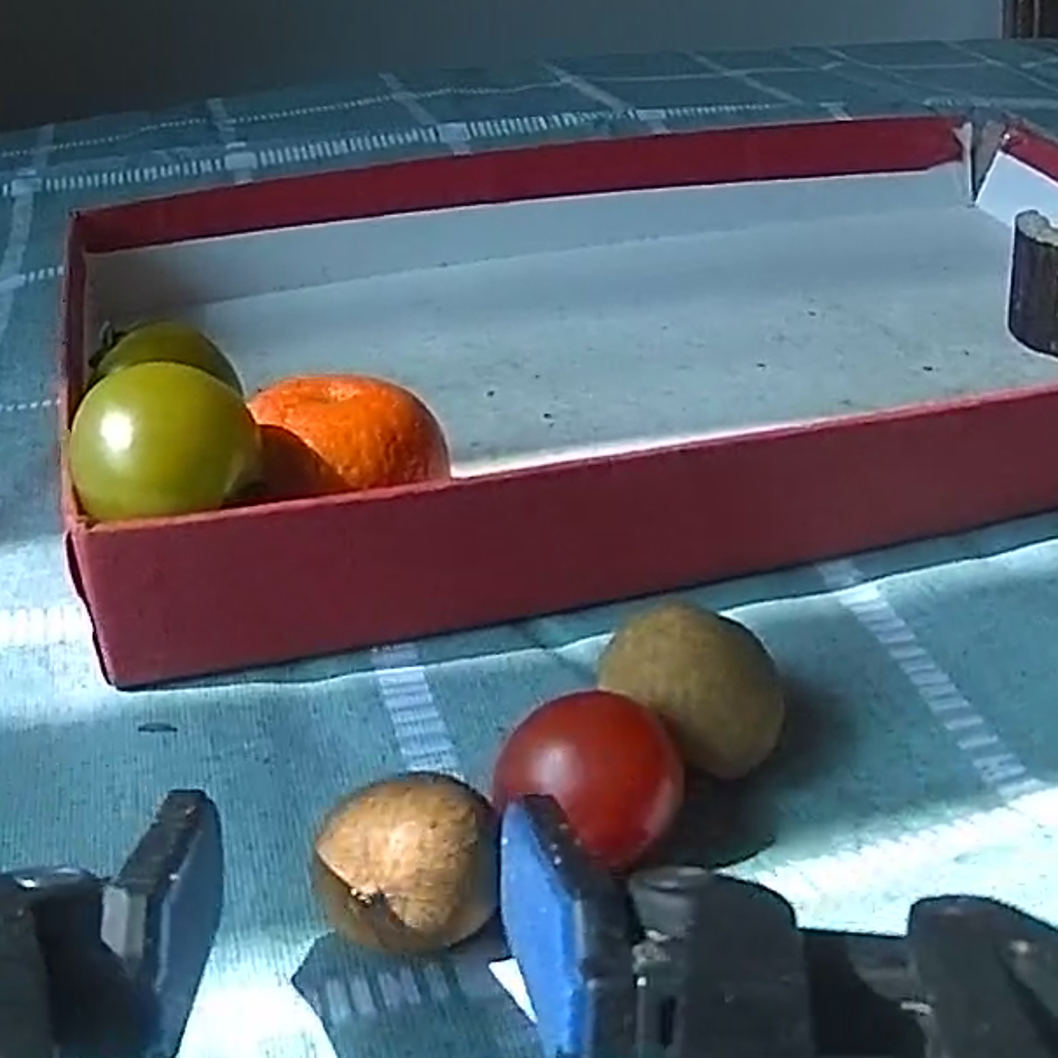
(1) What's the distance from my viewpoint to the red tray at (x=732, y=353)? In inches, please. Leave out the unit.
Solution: 13.0
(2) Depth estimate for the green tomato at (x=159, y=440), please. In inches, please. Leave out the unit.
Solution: 8.5
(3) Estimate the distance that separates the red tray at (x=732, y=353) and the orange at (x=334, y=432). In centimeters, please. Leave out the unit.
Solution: 13.9
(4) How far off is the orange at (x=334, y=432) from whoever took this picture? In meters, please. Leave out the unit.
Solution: 0.237
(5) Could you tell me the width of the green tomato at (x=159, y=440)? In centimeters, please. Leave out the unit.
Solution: 3.3
